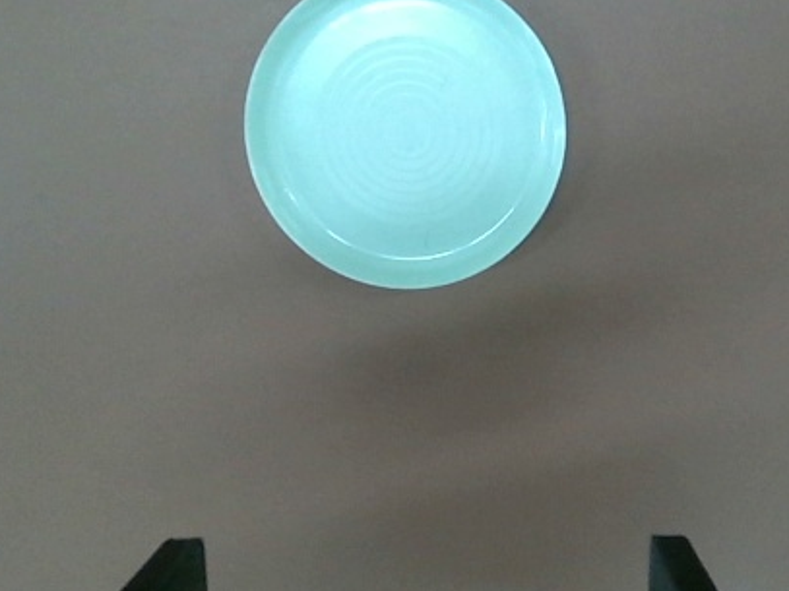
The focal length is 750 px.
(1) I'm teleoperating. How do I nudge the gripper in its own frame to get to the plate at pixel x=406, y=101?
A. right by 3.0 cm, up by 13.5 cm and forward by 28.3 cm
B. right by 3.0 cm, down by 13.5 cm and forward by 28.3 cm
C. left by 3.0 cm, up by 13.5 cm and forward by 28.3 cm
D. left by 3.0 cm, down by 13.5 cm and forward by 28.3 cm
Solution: C.
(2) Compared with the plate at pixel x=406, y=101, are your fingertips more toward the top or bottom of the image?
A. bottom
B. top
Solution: A.
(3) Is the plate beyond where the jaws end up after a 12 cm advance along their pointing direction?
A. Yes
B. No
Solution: A.
